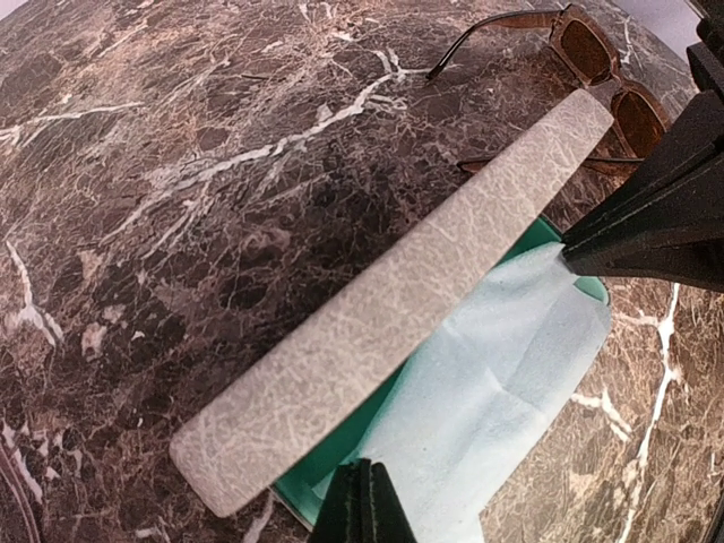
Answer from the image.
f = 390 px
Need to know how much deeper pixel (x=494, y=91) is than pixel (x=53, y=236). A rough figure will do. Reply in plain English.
About 7 cm further away.
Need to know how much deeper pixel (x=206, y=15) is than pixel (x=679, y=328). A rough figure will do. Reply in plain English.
About 5 cm further away.
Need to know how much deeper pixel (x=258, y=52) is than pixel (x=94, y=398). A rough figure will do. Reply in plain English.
About 8 cm further away.
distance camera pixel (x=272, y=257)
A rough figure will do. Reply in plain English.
16 cm, roughly.
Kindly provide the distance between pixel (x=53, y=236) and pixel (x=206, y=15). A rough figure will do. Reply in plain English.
I'd say 18 cm.
